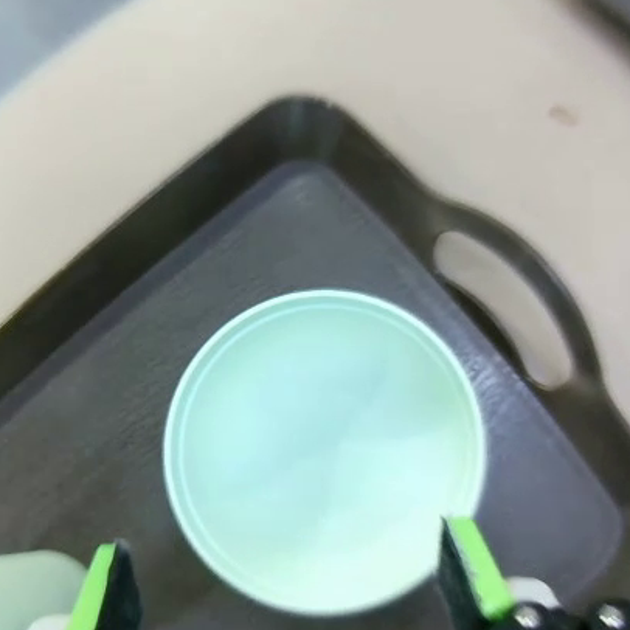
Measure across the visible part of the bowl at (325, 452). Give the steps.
Real span ≈ 11.5 cm
Opposite edges: (228, 584), (416, 318)
Apparent span = sqrt((416 - 228)^2 + (584 - 318)^2) = 326 px
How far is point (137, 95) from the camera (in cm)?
30.0
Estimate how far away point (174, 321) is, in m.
0.269
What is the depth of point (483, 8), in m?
0.268
